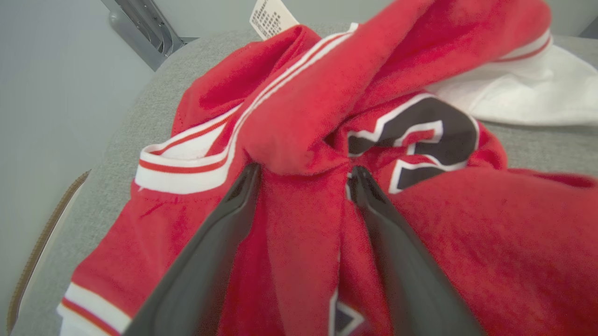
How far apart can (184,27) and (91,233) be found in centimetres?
64.0

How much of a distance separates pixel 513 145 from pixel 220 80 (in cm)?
15.2

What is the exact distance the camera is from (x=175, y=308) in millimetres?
53

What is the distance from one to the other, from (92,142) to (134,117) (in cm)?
37.8

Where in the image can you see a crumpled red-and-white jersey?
(299, 116)

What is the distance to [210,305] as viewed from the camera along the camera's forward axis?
0.06 meters

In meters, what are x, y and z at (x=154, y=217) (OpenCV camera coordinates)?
(-0.069, 0.027, 0.108)

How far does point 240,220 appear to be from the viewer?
79mm

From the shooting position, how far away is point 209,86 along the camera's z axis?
0.410 feet

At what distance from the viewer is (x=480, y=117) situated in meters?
0.12

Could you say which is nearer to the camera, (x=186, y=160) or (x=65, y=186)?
(x=186, y=160)

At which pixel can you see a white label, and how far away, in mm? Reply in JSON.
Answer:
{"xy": [269, 17], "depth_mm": 127}

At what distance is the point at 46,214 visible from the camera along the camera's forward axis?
1.202 feet

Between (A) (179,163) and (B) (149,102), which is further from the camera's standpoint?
(B) (149,102)

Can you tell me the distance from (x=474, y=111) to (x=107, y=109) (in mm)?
592

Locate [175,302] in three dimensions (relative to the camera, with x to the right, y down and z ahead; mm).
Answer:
(-30, 35, 54)

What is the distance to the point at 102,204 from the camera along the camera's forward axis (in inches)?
5.39

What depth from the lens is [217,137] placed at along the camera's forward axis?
11.6 cm

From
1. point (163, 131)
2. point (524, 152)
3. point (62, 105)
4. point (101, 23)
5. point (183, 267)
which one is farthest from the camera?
point (101, 23)
